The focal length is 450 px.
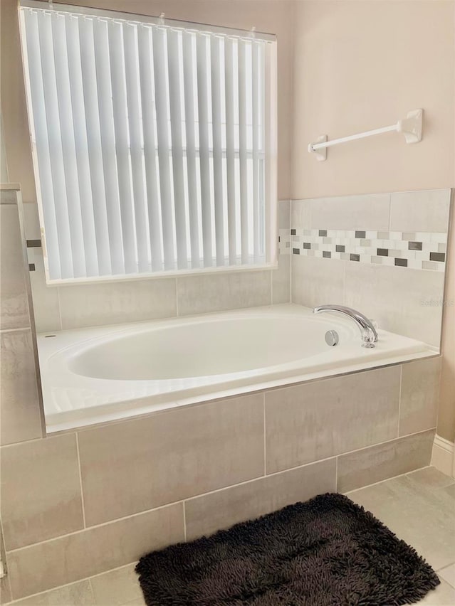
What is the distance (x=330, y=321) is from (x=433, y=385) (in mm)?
634

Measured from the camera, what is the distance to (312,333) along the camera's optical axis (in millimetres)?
2449

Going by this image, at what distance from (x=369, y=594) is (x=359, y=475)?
55cm

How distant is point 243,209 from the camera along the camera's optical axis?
105 inches

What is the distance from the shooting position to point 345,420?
176 centimetres

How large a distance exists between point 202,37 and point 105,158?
2.74 ft

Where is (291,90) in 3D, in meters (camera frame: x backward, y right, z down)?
(-2.68, 0.38, -1.26)

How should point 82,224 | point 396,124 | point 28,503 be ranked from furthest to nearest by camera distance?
1. point 82,224
2. point 396,124
3. point 28,503

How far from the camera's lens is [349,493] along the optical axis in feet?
5.95

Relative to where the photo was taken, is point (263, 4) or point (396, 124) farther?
point (263, 4)

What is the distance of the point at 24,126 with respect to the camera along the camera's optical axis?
84.1 inches

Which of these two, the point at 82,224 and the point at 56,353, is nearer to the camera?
the point at 56,353

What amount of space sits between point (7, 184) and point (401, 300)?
1.67 m

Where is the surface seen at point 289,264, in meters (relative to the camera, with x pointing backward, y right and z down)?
(-2.87, 0.39, -0.25)

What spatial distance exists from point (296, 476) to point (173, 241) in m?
1.41

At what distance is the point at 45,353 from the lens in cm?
194

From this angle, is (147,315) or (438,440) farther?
(147,315)

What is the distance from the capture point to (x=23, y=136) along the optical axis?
7.04 ft

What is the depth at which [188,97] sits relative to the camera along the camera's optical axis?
2407 mm

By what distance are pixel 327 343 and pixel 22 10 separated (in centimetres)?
209

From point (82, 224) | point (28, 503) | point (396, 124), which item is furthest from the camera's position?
point (82, 224)

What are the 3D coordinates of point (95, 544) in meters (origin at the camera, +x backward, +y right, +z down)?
(-1.42, -0.41, 0.76)

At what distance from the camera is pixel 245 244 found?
8.87ft
